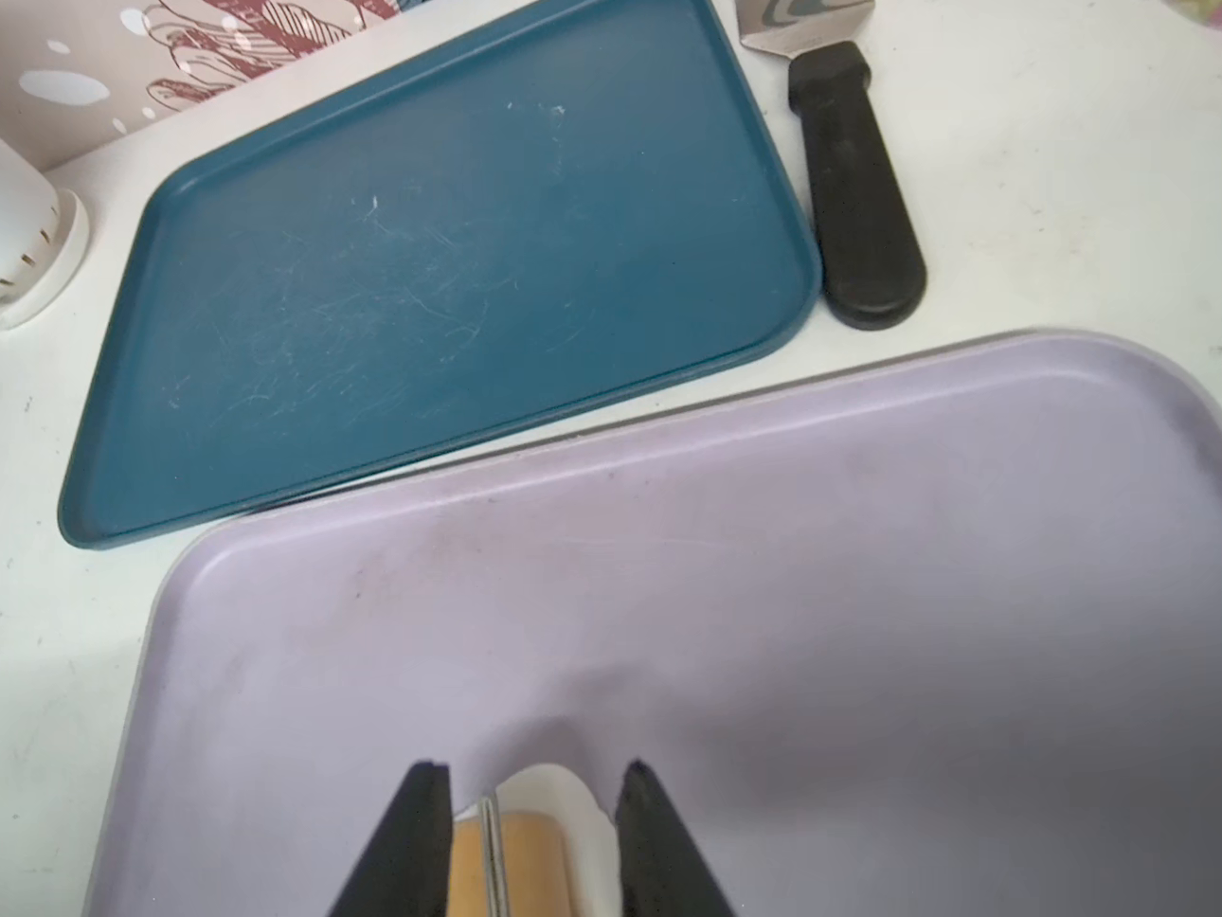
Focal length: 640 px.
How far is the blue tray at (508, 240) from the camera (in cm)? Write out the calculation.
Physical size: about 38.2 cm
Edges: (86, 408), (765, 129)
Size in pixels = sqrt((765 - 86)^2 + (408 - 129)^2) = 734 px
Depth = focal length * physical size / size in pixels = 640 * 38.2 / 734 = 33.3 cm
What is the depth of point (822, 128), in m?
0.263
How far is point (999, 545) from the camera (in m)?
0.191
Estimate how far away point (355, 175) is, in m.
0.383
